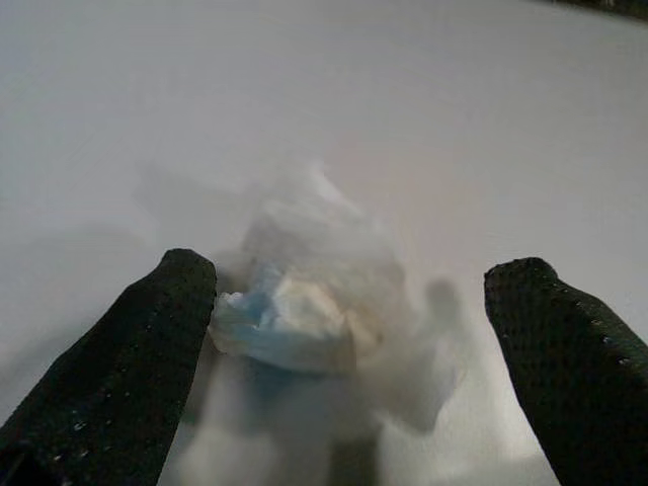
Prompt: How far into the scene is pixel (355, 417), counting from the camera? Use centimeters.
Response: The depth is 10.8 cm.

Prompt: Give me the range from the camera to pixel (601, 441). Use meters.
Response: Looks like 0.062 m.

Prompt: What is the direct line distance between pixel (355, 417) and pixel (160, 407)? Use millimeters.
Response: It's about 56 mm.

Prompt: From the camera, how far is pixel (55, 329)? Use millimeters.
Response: 105 mm or so.

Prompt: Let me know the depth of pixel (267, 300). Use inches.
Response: 4.1 in, roughly.

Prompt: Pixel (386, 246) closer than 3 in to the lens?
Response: No.

